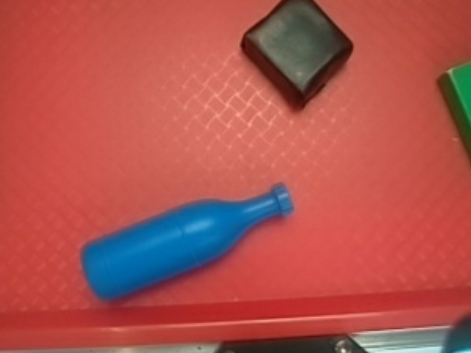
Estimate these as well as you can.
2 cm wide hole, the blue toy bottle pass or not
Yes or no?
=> No.
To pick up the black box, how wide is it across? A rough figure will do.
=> About 5 cm.
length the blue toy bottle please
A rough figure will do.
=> About 12 cm.
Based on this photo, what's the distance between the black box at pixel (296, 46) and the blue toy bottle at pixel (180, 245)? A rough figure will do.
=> About 13 cm.
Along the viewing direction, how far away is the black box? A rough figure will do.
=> About 29 cm.
